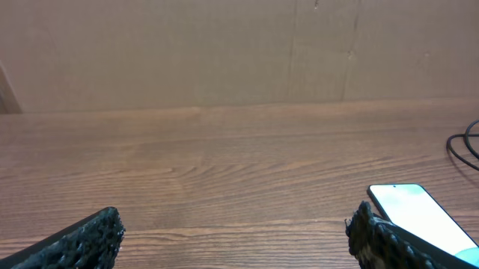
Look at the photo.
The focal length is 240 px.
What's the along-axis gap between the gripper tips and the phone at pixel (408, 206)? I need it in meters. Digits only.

0.167

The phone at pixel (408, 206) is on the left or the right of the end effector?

right

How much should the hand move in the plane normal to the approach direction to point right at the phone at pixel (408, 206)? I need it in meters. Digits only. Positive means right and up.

(0.216, -0.146)

